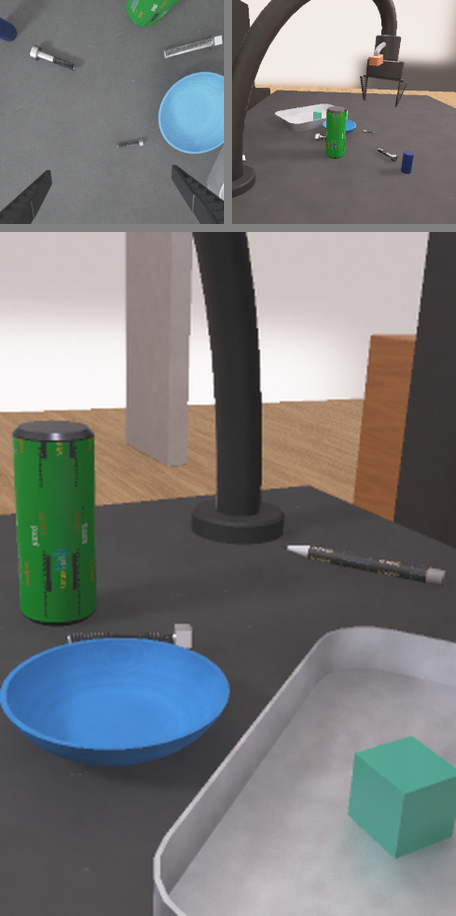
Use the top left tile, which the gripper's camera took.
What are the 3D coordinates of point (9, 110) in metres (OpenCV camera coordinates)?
(-0.157, -0.002, 0.242)

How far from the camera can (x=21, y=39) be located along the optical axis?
22.2cm

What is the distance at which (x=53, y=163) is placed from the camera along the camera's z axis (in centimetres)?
26.5

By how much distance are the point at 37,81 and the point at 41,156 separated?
0.397 feet

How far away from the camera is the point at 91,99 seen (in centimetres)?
24.6

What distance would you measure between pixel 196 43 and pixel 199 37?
0.064 feet

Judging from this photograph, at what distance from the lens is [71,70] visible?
0.235 meters

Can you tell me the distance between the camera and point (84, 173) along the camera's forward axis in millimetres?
272

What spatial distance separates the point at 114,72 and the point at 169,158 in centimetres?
17.0

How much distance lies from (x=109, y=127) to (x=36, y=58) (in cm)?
14.3

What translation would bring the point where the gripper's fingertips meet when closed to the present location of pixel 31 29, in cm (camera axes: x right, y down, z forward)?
(-11.0, -16.7, 8.2)

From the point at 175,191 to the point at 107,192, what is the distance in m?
0.121

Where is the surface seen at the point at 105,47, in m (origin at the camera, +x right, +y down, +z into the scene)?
(-0.009, -0.093, 0.231)

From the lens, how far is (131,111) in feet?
0.832

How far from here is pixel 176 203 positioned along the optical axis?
0.295 meters

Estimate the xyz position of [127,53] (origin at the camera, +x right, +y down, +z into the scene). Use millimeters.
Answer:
(23, -85, 235)

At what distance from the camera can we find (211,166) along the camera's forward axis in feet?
0.927

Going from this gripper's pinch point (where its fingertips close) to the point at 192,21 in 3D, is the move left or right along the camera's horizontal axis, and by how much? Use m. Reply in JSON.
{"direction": "right", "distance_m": 0.114}

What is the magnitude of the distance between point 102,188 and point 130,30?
257 mm

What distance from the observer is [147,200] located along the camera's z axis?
11.43 inches
